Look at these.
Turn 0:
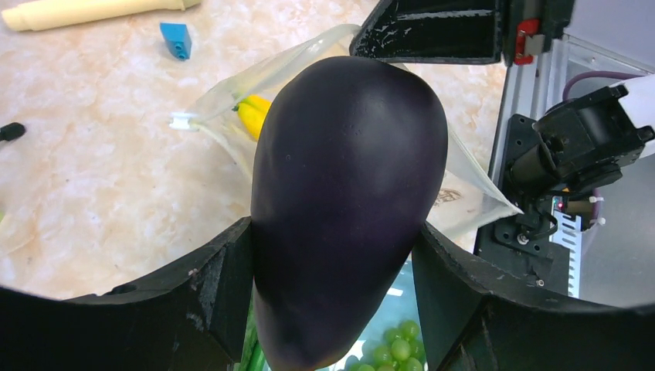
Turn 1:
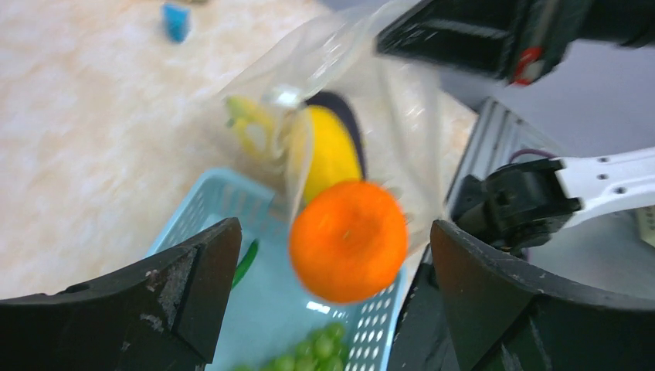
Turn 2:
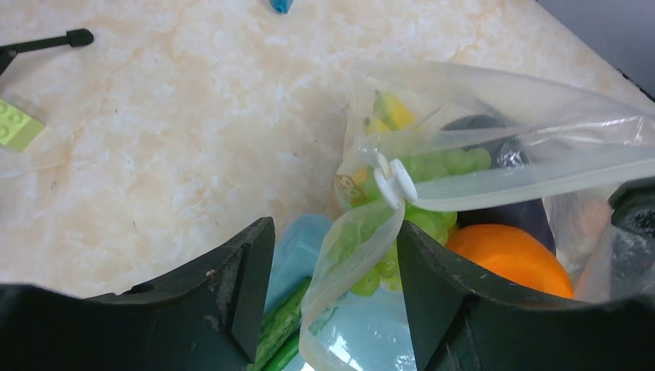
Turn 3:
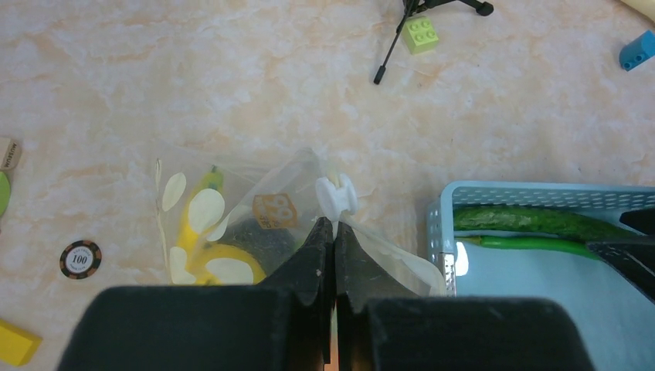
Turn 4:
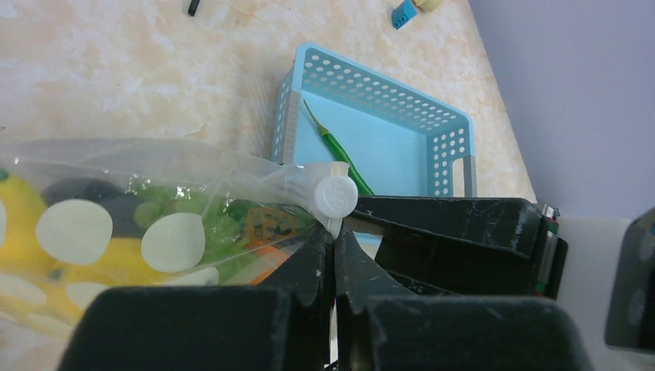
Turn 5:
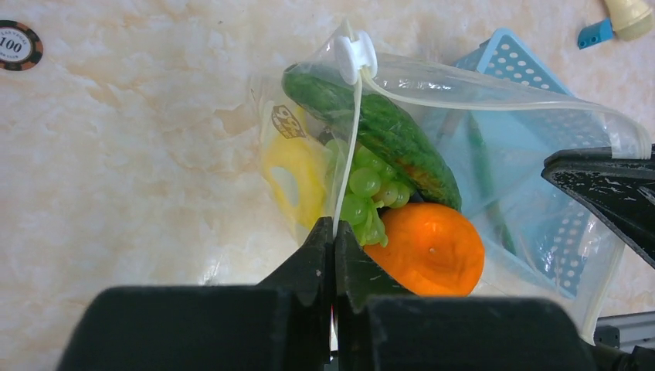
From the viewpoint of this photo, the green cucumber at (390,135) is 179 millimetres away.
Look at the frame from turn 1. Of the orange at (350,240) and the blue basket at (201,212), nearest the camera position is the orange.
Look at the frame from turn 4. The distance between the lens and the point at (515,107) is 765 millimetres.
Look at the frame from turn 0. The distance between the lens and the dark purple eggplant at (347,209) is 109 millimetres.
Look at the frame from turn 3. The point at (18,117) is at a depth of 379 millimetres.
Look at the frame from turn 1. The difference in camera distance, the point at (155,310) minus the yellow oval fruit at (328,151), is -194 millimetres.
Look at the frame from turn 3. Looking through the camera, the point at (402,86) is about 419 millimetres away.
